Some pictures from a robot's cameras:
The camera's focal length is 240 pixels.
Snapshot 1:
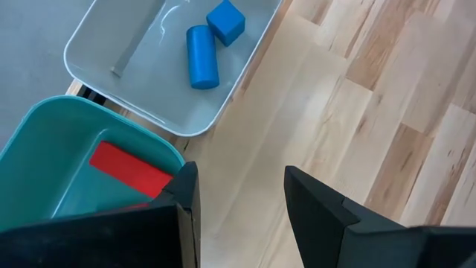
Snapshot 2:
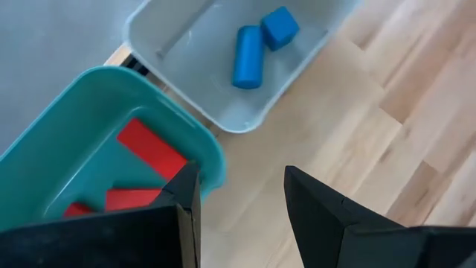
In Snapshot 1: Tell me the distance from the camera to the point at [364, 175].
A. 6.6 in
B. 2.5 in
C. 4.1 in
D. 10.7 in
D.
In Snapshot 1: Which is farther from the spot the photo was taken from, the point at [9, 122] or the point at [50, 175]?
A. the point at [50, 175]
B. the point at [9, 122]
B.
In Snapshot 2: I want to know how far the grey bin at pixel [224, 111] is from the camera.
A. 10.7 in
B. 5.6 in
A.
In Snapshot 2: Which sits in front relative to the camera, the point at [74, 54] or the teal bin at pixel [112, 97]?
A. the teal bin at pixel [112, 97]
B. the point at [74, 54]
A.
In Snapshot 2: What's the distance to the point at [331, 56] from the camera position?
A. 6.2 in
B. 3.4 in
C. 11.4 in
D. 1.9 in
C.
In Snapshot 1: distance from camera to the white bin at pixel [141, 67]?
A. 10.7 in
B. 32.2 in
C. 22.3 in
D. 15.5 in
A.
